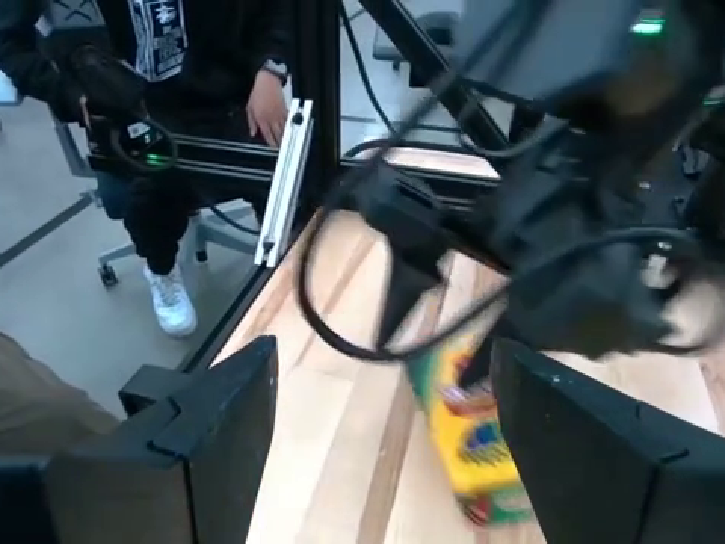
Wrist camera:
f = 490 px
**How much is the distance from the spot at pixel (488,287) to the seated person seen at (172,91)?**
119 centimetres.

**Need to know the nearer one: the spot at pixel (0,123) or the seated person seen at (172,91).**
The seated person seen at (172,91).

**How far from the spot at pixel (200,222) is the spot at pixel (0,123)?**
201 centimetres.

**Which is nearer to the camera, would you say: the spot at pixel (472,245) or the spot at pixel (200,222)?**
The spot at pixel (472,245).

